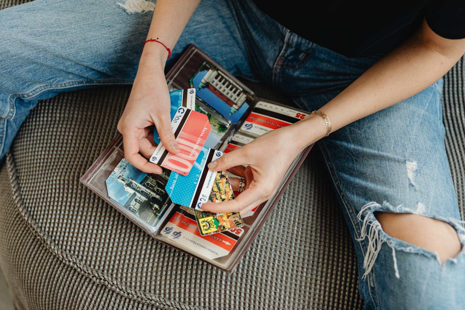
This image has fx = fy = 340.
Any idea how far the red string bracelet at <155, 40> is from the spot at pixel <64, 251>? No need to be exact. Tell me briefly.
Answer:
Just about 321 mm.
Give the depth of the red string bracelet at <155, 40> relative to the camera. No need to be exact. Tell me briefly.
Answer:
Close to 462 mm.
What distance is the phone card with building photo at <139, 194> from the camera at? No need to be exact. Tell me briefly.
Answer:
Around 451 mm.
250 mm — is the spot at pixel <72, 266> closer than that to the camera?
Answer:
no
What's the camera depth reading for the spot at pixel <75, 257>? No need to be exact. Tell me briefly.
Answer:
Around 476 mm.
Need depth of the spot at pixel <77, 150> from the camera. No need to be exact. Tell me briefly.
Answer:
Somewhere near 526 mm.
